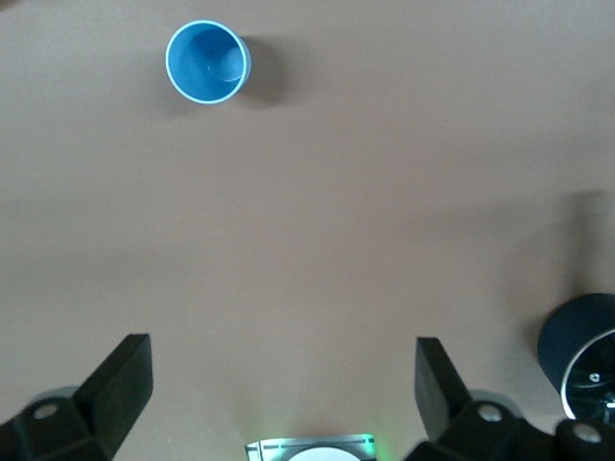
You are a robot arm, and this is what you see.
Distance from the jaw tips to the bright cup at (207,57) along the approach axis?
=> approx. 38.6 cm
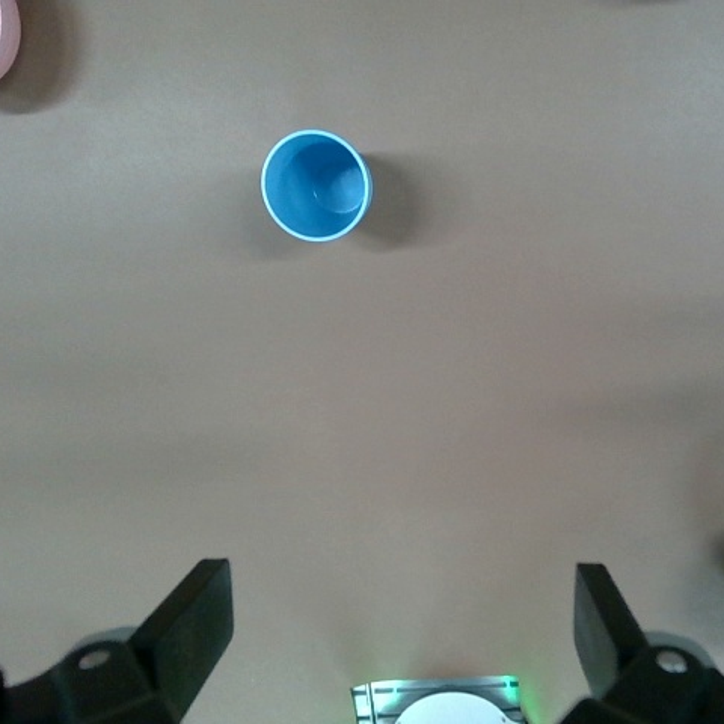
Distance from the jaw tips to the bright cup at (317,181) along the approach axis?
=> approx. 38.3 cm
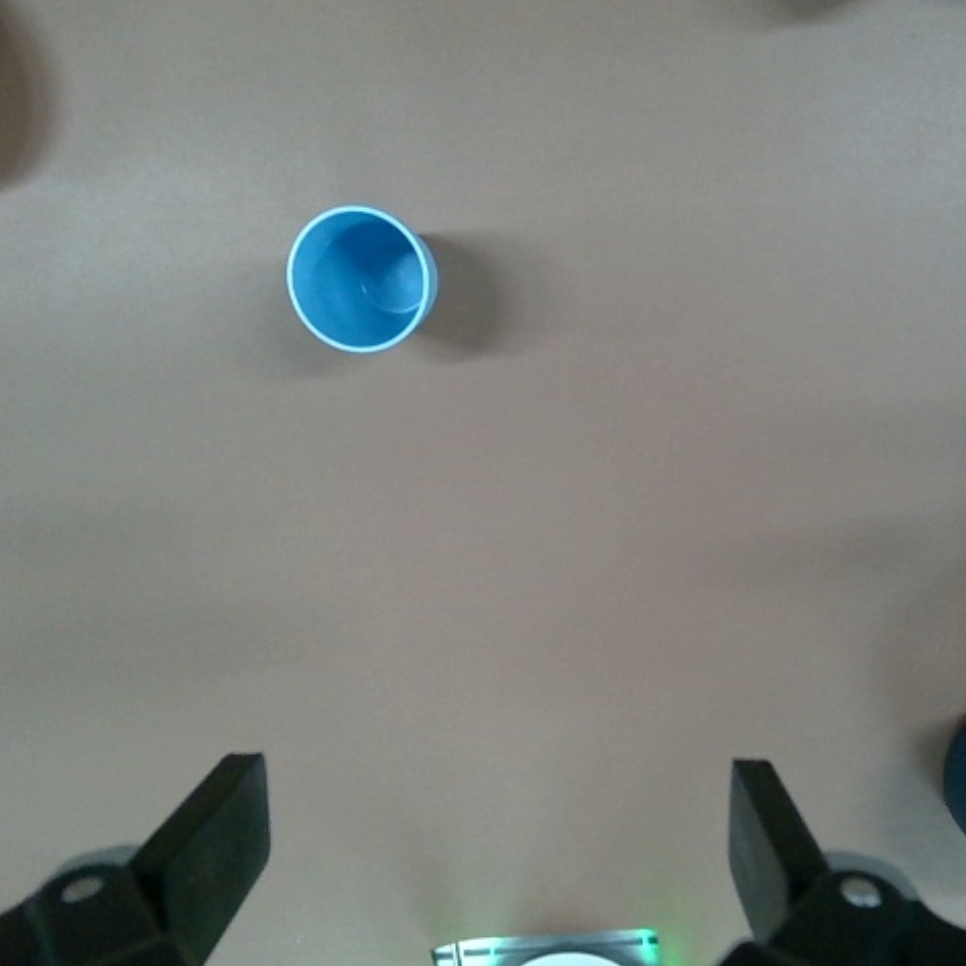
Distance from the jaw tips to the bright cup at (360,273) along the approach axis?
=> approx. 38.9 cm
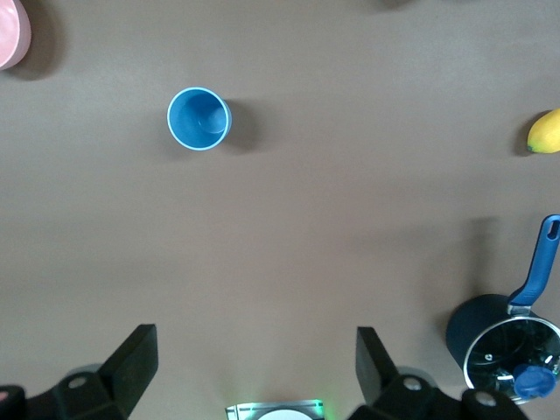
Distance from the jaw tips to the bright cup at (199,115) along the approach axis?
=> approx. 38.6 cm
